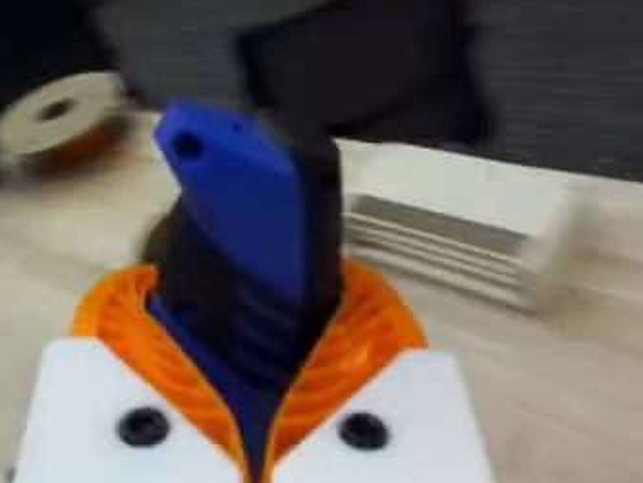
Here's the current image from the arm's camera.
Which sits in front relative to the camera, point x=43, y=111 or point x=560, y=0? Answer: I'd say point x=43, y=111.
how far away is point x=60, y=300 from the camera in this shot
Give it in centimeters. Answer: Point x=60, y=300 sits about 75.2 centimeters away.
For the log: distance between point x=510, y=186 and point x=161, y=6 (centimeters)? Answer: Around 331.1 centimeters.
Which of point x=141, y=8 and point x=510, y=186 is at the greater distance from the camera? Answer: Point x=141, y=8 is further away.
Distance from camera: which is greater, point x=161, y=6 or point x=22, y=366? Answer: The farther one is point x=161, y=6.
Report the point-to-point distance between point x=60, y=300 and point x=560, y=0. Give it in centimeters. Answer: My estimate is 270.5 centimeters.
